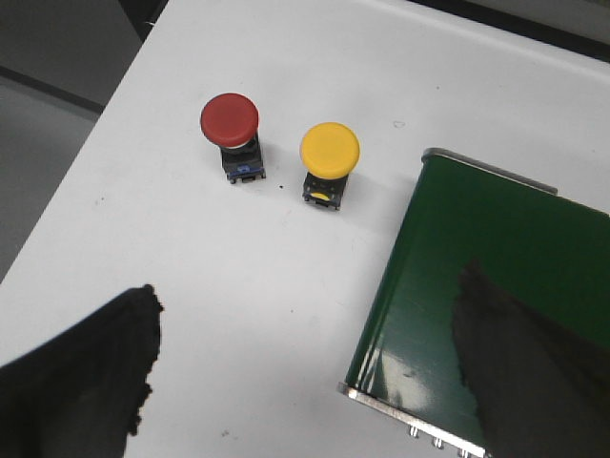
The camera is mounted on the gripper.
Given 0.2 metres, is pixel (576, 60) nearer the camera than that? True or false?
false
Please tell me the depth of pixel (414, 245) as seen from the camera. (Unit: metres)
0.282
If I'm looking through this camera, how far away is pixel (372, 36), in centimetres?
40.5
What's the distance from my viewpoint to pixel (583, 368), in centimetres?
7.7
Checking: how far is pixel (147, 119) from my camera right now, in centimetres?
38.8
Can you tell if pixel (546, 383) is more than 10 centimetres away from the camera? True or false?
false
